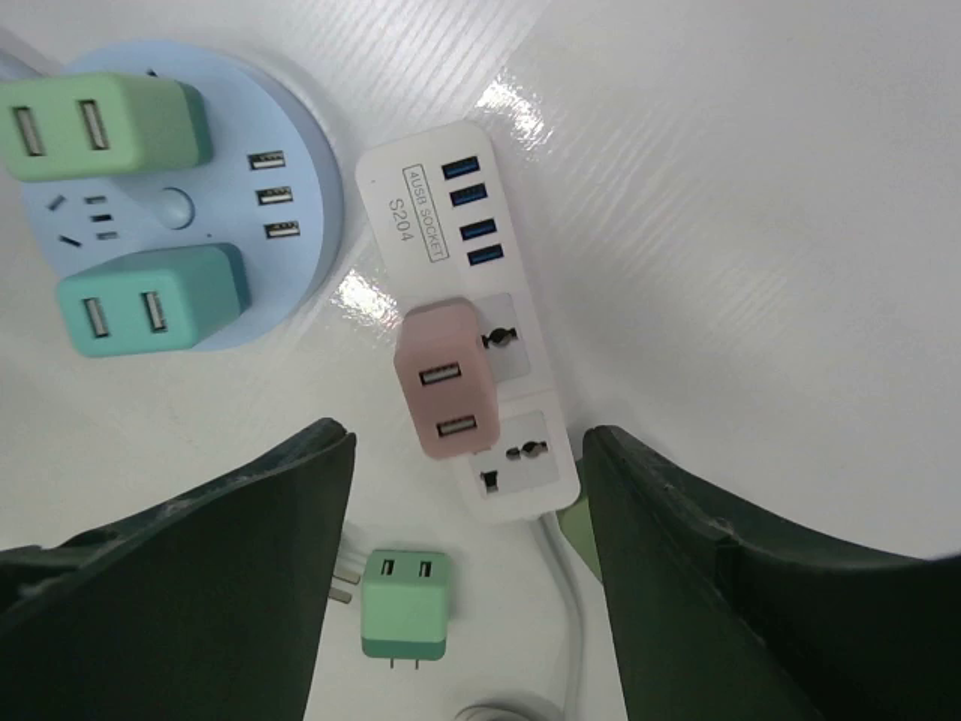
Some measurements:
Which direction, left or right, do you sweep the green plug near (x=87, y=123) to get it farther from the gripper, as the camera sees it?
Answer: left
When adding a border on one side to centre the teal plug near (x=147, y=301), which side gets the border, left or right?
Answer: left
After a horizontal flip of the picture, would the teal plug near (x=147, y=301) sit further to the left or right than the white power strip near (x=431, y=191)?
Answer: right
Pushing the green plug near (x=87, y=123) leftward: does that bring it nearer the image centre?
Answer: no
